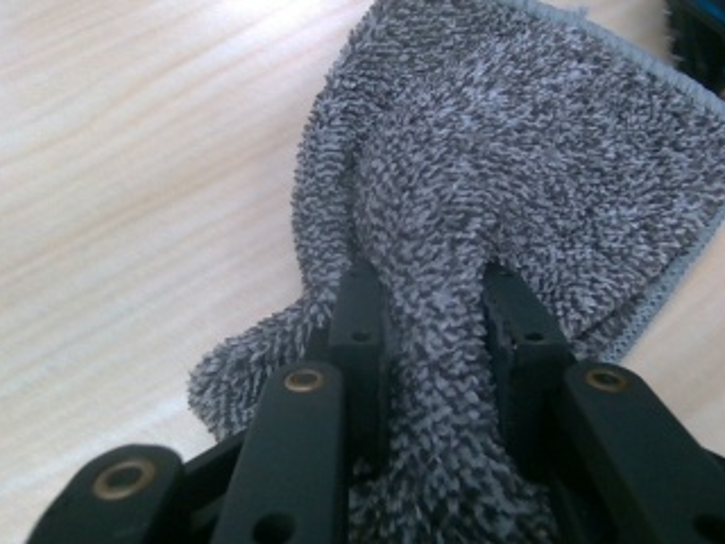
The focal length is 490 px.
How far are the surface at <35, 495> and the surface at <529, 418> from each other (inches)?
Approximately 5 inches.

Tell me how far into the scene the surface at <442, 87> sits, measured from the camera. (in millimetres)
Approximately 114 millimetres.

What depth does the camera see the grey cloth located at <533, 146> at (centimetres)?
Approximately 11 centimetres.

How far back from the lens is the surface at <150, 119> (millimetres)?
Approximately 163 millimetres.

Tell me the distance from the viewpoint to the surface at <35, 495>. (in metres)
Approximately 0.13 metres.

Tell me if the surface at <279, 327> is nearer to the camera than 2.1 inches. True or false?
False.

